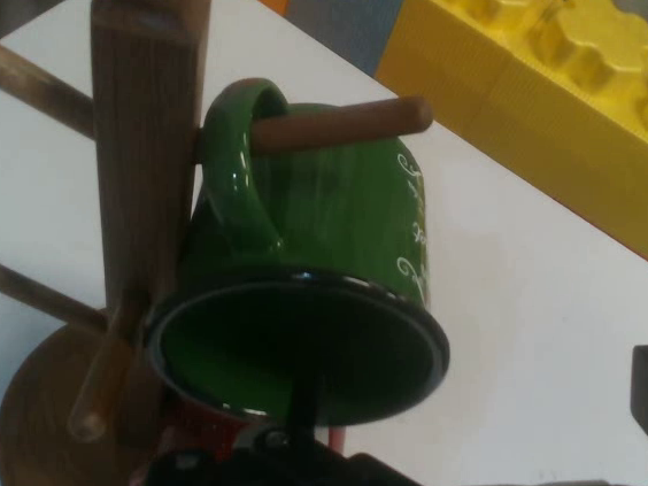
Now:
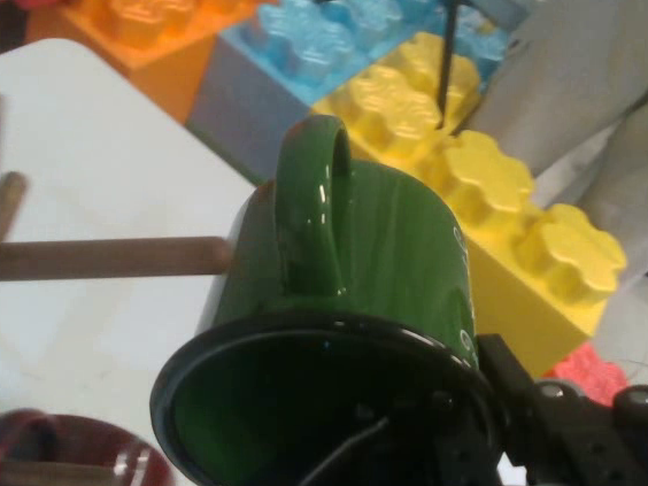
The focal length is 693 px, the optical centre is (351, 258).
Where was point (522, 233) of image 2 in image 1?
[646, 94]
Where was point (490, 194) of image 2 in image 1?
[608, 56]
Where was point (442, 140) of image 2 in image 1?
[551, 4]
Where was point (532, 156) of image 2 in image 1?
out of view
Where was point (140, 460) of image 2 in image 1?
hidden
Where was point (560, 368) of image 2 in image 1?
out of view
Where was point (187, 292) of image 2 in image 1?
hidden
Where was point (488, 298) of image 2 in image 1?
[612, 167]
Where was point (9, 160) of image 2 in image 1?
hidden
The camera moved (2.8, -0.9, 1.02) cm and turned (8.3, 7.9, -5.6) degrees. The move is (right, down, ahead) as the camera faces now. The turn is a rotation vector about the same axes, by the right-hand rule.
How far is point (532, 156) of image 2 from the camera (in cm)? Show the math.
Match in image 1: out of view, so can't triangulate
Depth ~ 104.4 cm
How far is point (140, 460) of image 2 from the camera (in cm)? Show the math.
Match in image 1: hidden, so can't triangulate
Depth ~ 30.3 cm
